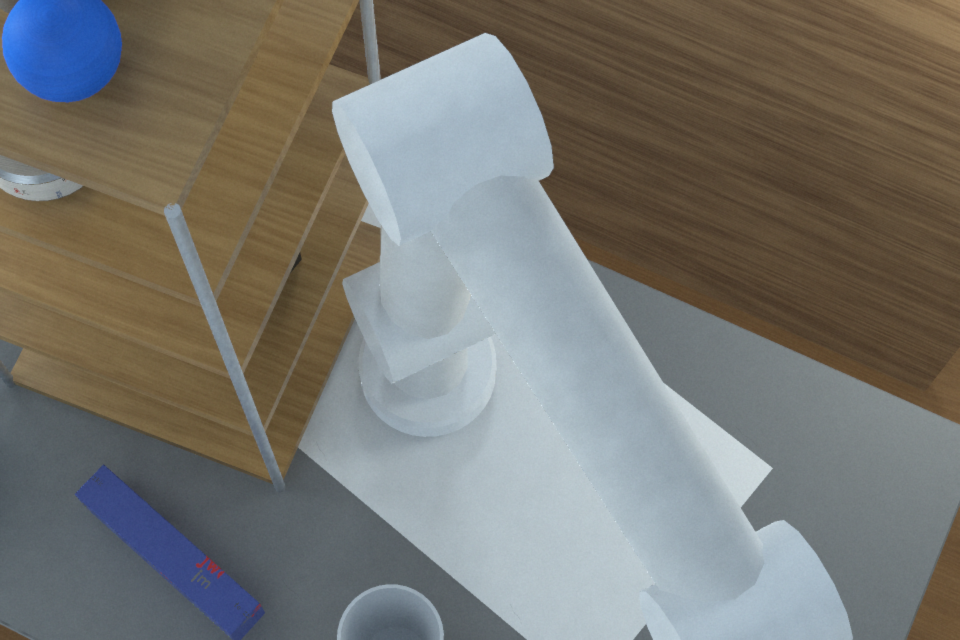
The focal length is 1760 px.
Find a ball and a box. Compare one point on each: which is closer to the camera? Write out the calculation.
Ball: at (62, 47), depth ≈ 97.9 cm
Box: at (170, 553), depth ≈ 152.1 cm
Compare the depths: 97.9 < 152.1
Closer to the camera: ball
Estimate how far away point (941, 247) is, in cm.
202.9
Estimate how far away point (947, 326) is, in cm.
220.1
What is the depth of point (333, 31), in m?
1.222
